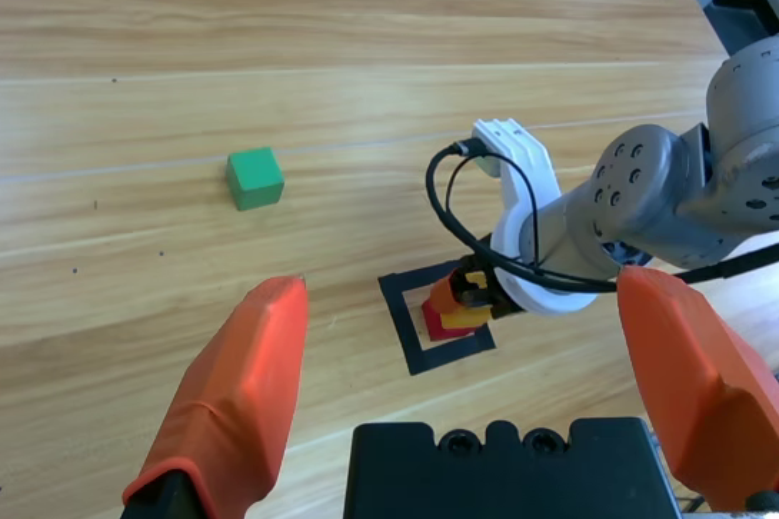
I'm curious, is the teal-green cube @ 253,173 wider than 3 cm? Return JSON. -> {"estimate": true}
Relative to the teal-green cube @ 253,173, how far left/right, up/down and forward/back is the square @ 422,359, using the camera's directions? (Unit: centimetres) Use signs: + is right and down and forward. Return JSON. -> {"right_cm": 15.3, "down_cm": 17.6, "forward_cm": 3.9}
